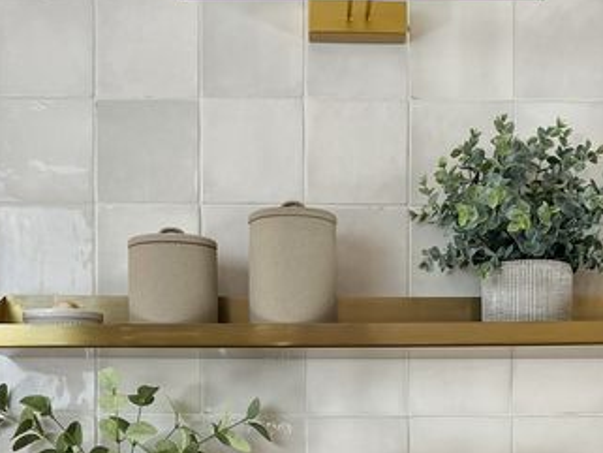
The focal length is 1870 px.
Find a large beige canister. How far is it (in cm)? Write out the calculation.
Position in the image: (292, 264)
Edge pixels: (292, 202), (293, 322)
Span in pixels = √((293 − 292)² + (322 − 202)²) = 120 px
Real span ≈ 12.6 cm
Depth = focal length × real span / span in pixels = 1870 × 12.6 / 120 = 196.3 cm
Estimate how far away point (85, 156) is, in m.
2.08
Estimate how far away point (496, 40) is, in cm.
208.1
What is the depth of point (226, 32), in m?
2.08
